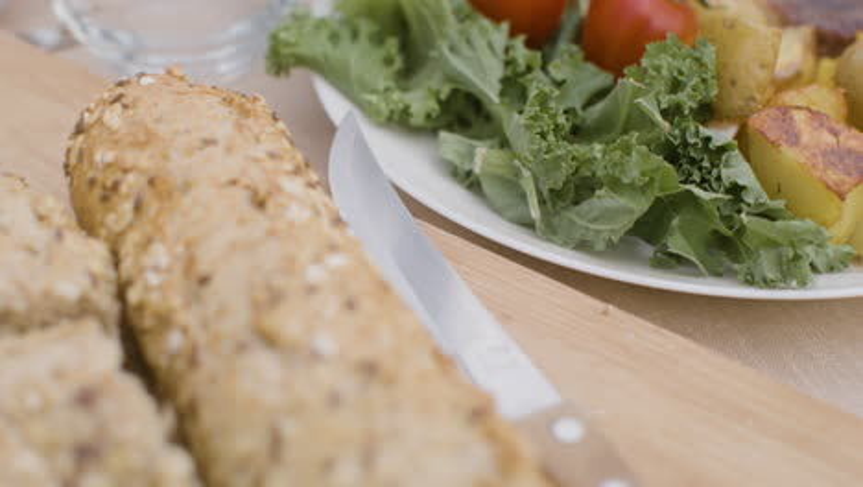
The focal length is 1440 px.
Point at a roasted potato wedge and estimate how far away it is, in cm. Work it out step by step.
Location: (740, 59)
Edges: (732, 10), (749, 113)
Size in the image = √((749 - 732)² + (113 - 10)²) = 104 px
Real size ≈ 3.6 cm
Distance from the camera = focal length · real size / size in the image = 1440 · 3.6 / 104 = 49.8 cm
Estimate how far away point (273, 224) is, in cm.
35.7
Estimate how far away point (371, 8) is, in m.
0.545
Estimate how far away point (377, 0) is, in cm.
54.4
